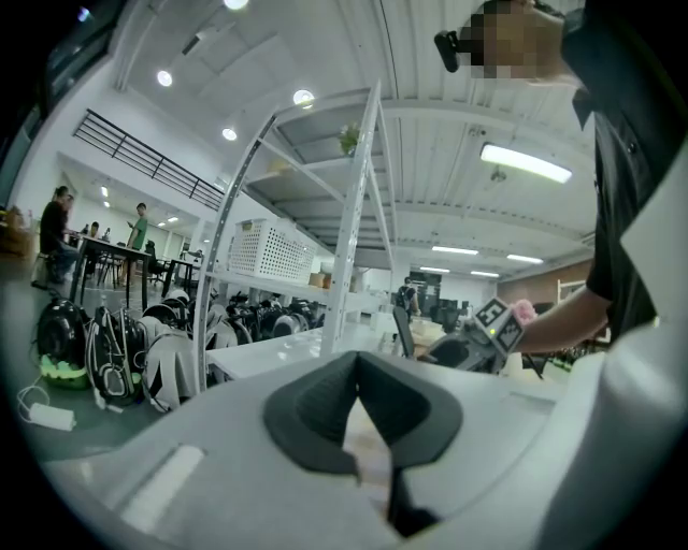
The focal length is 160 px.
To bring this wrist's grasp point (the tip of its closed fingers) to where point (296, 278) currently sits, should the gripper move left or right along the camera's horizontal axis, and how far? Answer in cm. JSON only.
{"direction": "left", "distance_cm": 26.6}

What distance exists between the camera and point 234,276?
49.0 cm

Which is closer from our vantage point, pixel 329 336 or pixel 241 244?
pixel 329 336

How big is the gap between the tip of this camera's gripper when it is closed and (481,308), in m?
0.291

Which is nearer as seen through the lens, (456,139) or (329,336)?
(329,336)

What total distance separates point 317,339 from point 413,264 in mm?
4182

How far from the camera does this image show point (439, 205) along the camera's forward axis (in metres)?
2.757

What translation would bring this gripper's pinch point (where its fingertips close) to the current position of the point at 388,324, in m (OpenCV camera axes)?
(0.445, 0.605, 1.846)

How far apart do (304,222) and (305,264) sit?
0.433 m

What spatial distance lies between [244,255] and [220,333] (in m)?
0.648

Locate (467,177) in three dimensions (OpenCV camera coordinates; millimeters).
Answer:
(1718, -1428, 1929)

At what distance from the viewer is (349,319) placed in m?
2.300

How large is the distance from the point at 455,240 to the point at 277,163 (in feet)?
15.226

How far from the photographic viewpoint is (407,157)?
188.3 cm

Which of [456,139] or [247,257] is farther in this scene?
[456,139]

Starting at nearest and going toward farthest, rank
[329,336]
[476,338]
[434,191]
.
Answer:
[476,338] → [329,336] → [434,191]

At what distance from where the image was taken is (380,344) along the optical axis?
1.367m

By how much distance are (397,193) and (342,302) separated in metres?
2.964

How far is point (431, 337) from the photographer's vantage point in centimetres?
167.7

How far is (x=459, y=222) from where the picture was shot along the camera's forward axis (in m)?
3.184

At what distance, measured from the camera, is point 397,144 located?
5.605ft

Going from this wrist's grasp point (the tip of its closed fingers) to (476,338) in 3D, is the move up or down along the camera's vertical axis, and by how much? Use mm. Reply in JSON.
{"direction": "down", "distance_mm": 68}

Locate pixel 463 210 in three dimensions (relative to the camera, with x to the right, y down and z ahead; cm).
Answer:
(211.4, -119.4, 261.9)

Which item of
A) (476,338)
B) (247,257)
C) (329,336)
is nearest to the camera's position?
(476,338)

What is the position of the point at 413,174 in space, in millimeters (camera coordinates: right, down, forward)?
(933, -1512, 2187)

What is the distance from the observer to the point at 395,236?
212.0 cm

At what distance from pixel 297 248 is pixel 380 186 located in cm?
85.3
